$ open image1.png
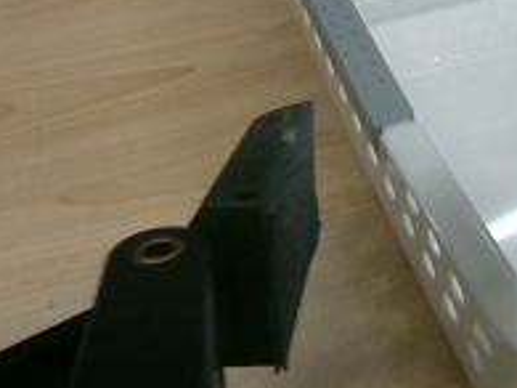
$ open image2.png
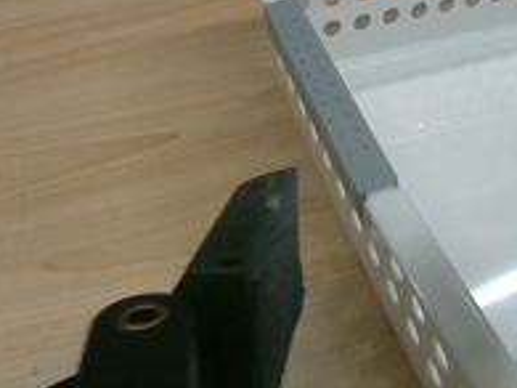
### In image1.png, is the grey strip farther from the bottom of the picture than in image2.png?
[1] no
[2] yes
2

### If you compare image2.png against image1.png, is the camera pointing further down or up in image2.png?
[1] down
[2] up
2

